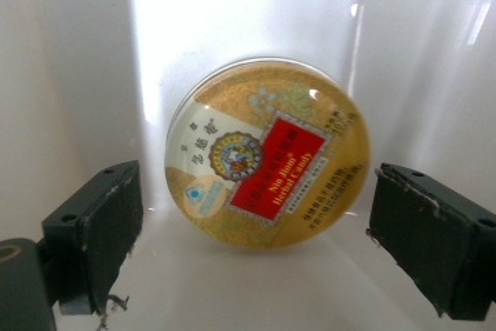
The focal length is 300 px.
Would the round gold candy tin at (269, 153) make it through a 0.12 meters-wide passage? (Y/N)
Y
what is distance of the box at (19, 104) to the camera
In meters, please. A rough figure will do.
roughly 0.12 meters
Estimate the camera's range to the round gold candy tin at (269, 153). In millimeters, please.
roughly 98 millimeters
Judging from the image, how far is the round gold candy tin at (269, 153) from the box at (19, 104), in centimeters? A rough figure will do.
roughly 10 centimeters
